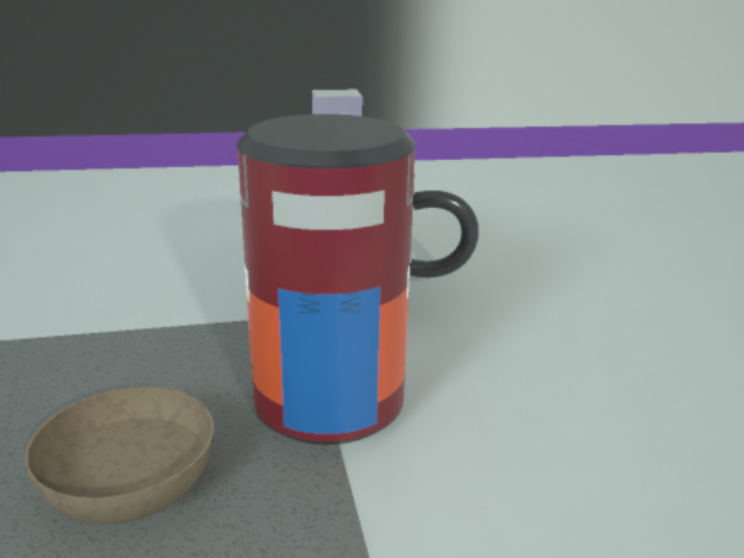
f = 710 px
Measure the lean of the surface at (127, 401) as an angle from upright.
About 13 degrees.
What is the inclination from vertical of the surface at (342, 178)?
About 0 degrees.
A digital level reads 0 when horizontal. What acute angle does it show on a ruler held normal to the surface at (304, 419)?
About 0 degrees.
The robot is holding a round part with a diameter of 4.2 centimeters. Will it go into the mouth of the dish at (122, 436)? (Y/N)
Y.
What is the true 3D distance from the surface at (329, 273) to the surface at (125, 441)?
About 11.0 centimeters.
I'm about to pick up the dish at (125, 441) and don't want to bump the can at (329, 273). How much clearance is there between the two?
About 2.2 centimeters.
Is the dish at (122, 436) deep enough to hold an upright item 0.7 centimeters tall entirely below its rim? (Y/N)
Y.
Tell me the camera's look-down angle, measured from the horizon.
About 25 degrees.
